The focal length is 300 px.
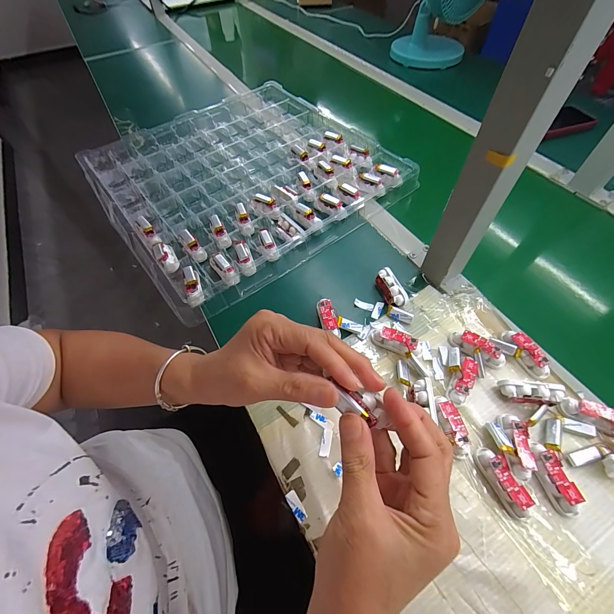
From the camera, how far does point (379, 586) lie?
0.157 metres

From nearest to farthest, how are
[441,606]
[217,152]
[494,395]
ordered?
1. [441,606]
2. [494,395]
3. [217,152]

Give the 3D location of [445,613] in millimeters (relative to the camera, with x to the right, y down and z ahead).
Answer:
(113, 249, 242)

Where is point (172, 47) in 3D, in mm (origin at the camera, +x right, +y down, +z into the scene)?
(-448, -864, 994)

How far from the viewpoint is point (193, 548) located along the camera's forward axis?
1.025ft

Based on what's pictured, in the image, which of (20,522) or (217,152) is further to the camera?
(217,152)

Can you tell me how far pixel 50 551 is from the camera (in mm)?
196

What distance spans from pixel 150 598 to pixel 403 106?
1111 mm

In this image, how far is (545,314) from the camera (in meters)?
0.670

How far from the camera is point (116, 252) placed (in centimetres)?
154.8

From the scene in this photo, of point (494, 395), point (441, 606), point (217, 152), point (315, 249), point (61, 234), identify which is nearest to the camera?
point (441, 606)

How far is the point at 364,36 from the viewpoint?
0.980 metres

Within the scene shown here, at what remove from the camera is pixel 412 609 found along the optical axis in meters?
0.245

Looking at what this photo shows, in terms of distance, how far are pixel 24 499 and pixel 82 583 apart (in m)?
0.068

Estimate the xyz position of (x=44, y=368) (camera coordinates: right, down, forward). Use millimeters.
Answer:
(-239, 56, 272)

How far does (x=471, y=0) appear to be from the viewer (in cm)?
73.3

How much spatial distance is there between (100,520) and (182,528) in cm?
11.4

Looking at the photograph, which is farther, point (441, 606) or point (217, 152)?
point (217, 152)

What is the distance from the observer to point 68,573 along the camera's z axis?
0.196m

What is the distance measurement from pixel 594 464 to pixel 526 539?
0.105 meters

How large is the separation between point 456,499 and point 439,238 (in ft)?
0.957

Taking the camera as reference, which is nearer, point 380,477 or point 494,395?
point 380,477

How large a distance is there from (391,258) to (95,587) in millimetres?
453
